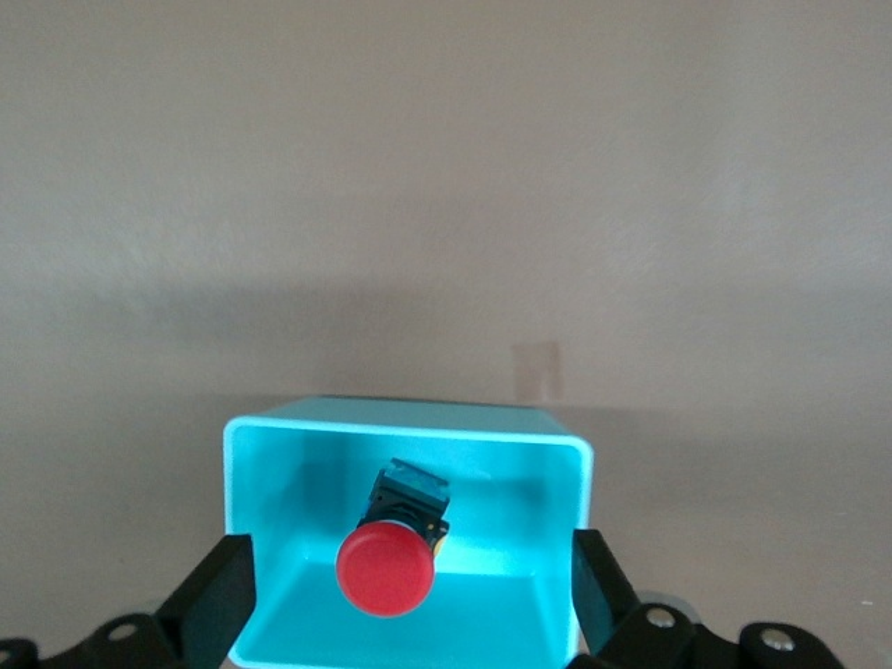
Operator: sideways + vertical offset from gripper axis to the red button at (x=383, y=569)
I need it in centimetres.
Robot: 1.6 centimetres left, 3.3 centimetres down.
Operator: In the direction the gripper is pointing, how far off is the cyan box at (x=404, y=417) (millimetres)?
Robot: 79 millimetres.
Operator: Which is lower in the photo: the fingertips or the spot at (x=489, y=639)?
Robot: The spot at (x=489, y=639).
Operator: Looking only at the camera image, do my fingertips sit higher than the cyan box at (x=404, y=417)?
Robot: No.
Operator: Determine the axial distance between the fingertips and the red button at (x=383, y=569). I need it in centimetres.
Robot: 4.6 centimetres.
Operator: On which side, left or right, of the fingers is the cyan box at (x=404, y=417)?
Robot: Left.
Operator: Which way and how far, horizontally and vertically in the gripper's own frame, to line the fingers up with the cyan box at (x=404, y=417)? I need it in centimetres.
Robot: 1.0 centimetres left, 2.1 centimetres up.
